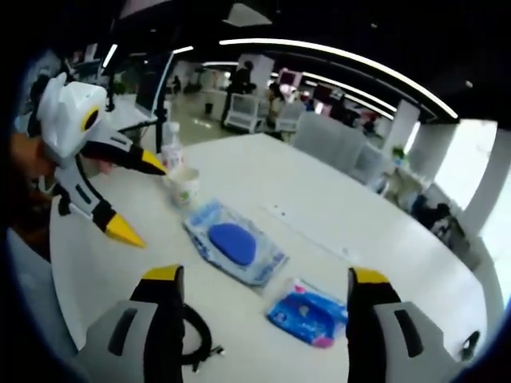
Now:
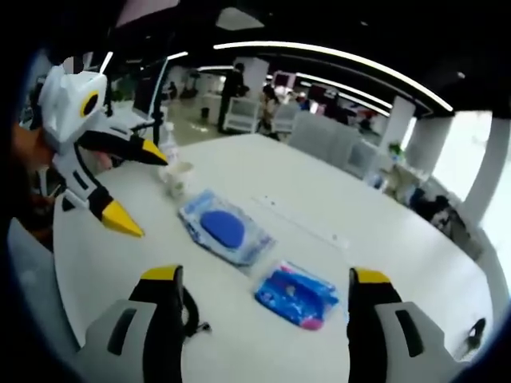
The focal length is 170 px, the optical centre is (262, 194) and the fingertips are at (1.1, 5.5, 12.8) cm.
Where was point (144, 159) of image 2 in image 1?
[145, 170]
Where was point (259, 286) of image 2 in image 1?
[272, 306]
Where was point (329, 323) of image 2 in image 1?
[340, 341]
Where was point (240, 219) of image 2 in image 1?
[251, 232]
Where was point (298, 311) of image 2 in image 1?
[310, 330]
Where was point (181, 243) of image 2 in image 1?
[188, 259]
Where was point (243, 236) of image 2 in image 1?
[255, 252]
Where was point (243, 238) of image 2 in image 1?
[255, 255]
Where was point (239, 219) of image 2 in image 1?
[249, 232]
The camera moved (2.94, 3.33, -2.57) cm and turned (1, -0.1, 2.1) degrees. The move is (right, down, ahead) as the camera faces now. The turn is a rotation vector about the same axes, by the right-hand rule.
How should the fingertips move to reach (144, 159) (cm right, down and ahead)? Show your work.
In image 1: (145, 170)
Lens distortion: too large to triangulate
Depth by eye ≈ 18.6 cm
Right of the camera ≈ -16.0 cm
Down from the camera ≈ -4.7 cm
From the fingertips = (right, down, depth) - fingertips = (-16.0, -4.7, 18.6) - (1.1, 5.5, 12.8) = (-17.1, -10.2, 5.8) cm
Between the fingers? no
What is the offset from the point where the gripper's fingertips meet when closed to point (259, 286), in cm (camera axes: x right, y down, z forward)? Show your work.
In image 1: (272, 306)
Lens distortion: too large to triangulate
Depth by eye ≈ 27.0 cm
Right of the camera ≈ -0.7 cm
Down from the camera ≈ 16.3 cm
From the fingertips = (right, down, depth) - fingertips = (-0.7, 16.3, 27.0) - (1.1, 5.5, 12.8) = (-1.8, 10.8, 14.2) cm
Between the fingers? no
